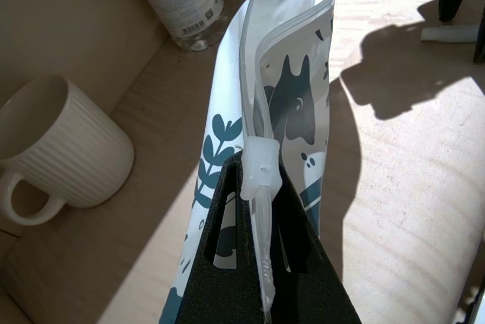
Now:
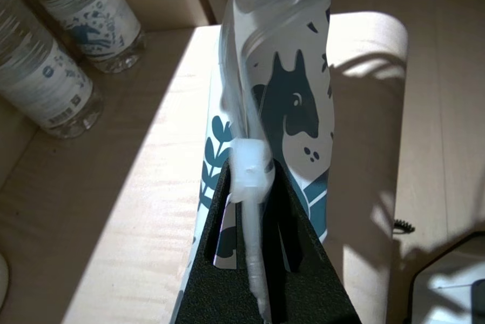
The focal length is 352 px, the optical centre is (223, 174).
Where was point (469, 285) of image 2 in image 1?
out of view
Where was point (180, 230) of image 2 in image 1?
hidden
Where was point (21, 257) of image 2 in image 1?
[144, 143]
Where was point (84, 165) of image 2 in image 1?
[206, 76]
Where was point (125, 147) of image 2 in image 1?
hidden
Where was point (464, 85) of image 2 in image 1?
out of view
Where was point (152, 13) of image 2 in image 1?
out of view
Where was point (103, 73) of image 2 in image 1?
out of view
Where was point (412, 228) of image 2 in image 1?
out of view
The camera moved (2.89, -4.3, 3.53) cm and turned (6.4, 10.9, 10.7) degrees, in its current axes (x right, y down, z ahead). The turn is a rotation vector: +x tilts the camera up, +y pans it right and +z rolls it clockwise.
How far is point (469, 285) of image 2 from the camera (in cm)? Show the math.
Same point in image 1: out of view, so can't triangulate
Depth by eye ≈ 63.7 cm
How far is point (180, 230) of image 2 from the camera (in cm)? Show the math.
Same point in image 1: hidden, so can't triangulate
Depth by eye ≈ 26.5 cm
